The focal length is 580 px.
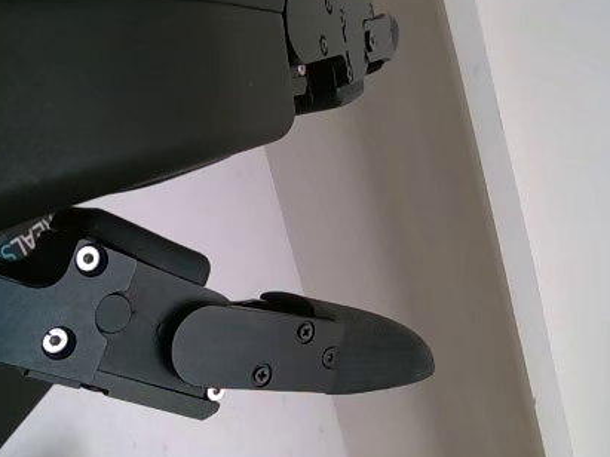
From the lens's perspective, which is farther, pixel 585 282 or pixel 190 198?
pixel 585 282

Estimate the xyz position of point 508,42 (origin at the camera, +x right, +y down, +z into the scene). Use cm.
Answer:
(15.0, -13.8, 45.7)

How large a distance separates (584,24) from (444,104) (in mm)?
107

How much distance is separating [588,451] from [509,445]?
62 mm

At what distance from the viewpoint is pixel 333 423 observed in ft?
1.812

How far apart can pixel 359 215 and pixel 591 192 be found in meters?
0.177

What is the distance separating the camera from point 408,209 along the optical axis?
0.503m

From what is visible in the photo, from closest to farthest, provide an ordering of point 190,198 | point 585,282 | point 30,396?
1. point 30,396
2. point 190,198
3. point 585,282

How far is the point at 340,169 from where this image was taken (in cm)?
50.9

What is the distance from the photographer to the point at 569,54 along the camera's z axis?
450 mm

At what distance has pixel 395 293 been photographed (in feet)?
1.718

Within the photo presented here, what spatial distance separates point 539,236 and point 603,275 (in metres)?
0.056

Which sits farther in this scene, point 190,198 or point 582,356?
point 582,356

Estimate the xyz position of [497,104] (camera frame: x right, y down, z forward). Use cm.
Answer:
(14.5, -9.3, 46.3)

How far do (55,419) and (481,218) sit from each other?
14.73 inches

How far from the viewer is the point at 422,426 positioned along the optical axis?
1.801 ft

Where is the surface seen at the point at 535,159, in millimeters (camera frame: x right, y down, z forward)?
(176, -53, 471)

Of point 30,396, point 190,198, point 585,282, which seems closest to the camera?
point 30,396

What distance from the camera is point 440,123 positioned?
48.0cm

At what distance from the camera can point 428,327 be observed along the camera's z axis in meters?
0.524

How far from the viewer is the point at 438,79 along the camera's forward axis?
47.2 centimetres

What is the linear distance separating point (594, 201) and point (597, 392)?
6.41 inches
